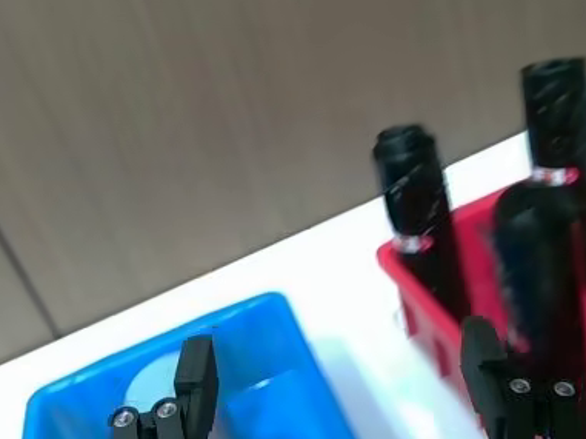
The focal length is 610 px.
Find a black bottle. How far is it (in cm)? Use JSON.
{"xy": [405, 154], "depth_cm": 37.0}
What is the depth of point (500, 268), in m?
0.278
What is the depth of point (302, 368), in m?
0.435
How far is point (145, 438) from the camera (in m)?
0.154
